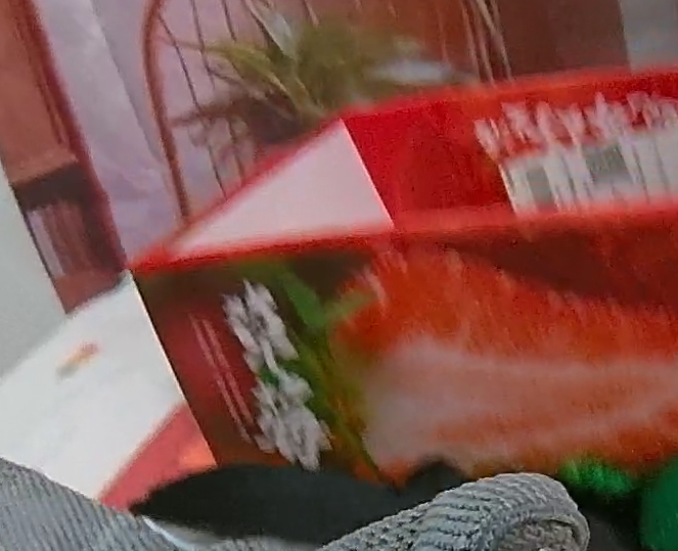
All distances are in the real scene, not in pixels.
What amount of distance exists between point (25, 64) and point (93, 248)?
277mm

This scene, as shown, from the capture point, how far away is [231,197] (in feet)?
1.306

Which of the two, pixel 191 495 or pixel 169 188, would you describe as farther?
pixel 169 188

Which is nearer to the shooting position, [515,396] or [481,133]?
[515,396]

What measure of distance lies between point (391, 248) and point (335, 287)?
0.096 ft

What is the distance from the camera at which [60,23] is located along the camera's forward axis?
0.887m

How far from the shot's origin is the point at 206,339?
322mm

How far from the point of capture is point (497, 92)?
450 mm

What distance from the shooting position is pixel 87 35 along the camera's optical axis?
87.8cm

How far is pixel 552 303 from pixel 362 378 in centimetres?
8.5

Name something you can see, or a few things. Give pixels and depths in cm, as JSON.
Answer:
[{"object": "open red box", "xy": [541, 335], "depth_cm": 25.1}]

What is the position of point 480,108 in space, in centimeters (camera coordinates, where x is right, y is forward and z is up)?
(8.4, 45.9, 10.4)

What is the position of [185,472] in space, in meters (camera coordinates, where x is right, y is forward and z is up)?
(-0.086, 0.402, -0.105)

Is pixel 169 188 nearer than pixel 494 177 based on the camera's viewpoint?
No

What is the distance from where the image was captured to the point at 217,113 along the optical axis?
2.788 feet

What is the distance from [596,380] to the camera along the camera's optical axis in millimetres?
249

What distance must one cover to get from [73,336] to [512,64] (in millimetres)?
469

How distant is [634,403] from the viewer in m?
0.246
